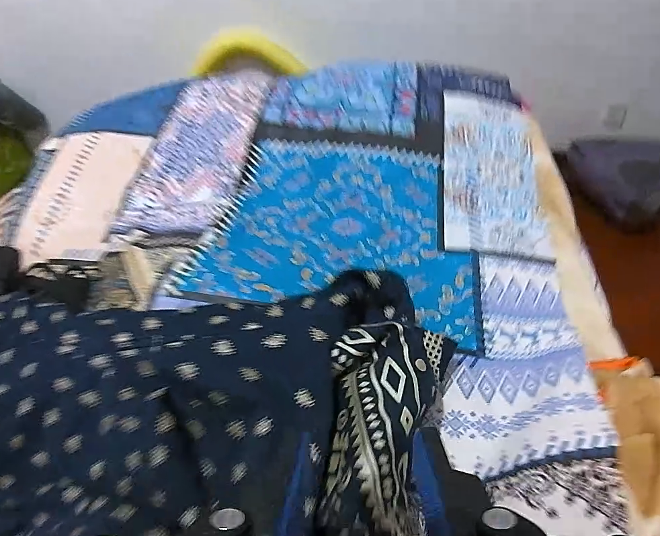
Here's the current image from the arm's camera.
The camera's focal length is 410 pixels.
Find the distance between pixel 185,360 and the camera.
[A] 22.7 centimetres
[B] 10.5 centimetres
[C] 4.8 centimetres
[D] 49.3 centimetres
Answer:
[A]
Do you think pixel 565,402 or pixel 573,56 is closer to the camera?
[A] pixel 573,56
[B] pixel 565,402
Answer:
[B]
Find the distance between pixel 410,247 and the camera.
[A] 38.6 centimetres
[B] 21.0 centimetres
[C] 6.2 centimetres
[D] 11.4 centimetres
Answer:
[A]
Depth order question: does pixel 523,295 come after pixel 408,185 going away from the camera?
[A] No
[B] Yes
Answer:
[A]
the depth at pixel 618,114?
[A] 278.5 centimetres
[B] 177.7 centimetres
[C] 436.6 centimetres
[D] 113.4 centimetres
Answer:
[D]
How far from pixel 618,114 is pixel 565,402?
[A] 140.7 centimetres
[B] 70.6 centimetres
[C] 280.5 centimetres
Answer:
[A]
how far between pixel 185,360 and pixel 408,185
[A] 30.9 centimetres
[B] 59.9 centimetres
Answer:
[A]
